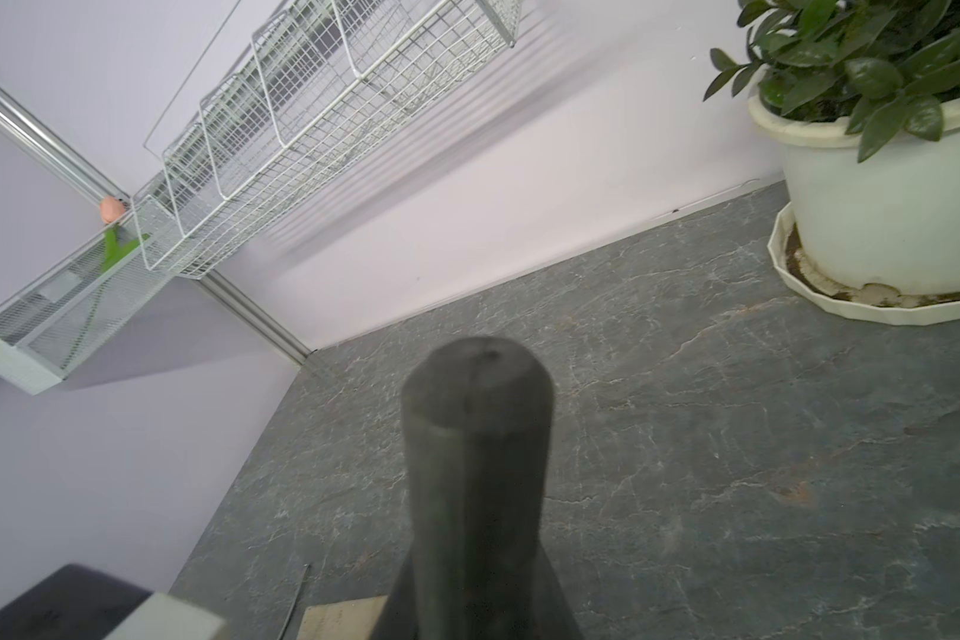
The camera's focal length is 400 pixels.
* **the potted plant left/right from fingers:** right 20.2 cm
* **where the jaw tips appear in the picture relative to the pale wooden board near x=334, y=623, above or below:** above
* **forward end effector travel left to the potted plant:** 16.1 cm
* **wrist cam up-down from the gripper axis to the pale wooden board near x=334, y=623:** down 27.5 cm
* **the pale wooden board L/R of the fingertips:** left
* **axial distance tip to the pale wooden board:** 13.1 cm
